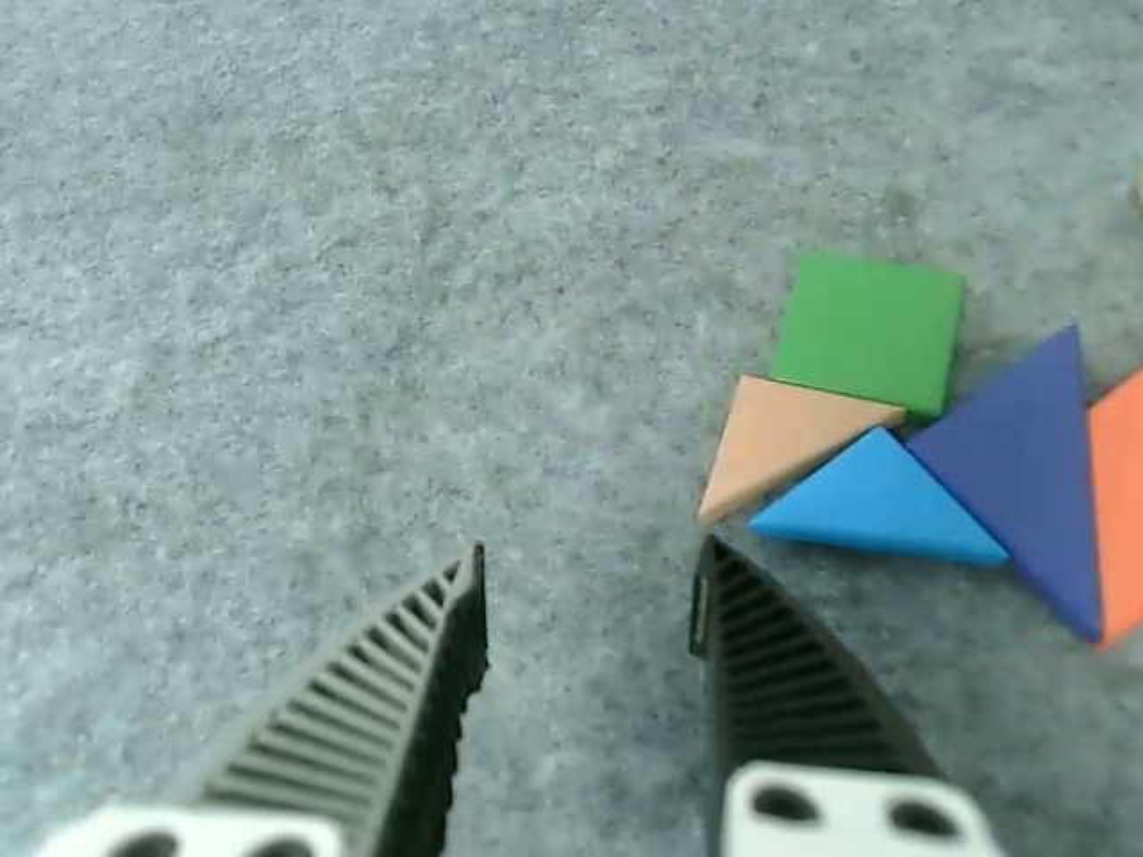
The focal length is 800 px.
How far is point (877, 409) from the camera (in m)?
0.158
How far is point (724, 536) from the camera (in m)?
0.164
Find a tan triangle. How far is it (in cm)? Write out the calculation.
Position in the image: (786, 438)
Edges: (746, 375), (804, 473)
Apparent span = √((804 - 746)² + (473 - 375)²) = 114 px
True span ≈ 2.3 cm
Distance = focal length × true span / apparent span = 800 × 2.3 / 114 = 16.1 cm
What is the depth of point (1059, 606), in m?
0.141
